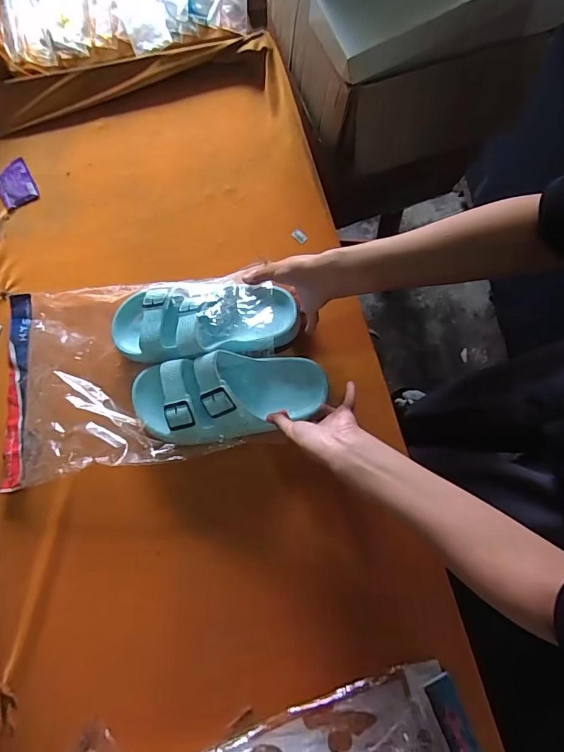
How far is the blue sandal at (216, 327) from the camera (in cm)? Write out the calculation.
Endpoints: (111, 327), (300, 314)
True size ≈ 24.4 cm
Size in the image = √((300 − 111)² + (327 − 314)²) = 189 px
Focal length ≈ 430 px
Distance = focal length × true size / size in the image = 430 × 24.4 / 189 = 55.5 cm
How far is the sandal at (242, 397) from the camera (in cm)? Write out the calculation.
Endpoints: (135, 413), (325, 372)
True size ≈ 23.9 cm
Size in the image = √((325 − 135)² + (413 − 372)²) = 194 px
Distance = focal length × true size / size in the image = 430 × 23.9 / 194 = 53.0 cm
